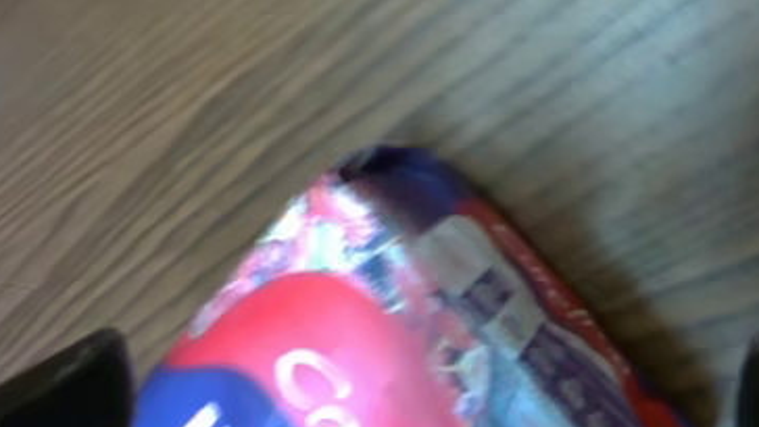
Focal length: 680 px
TCP advance needed to reach the package: 4.8cm.
TCP lateral offset to the package: Left 0.9cm.
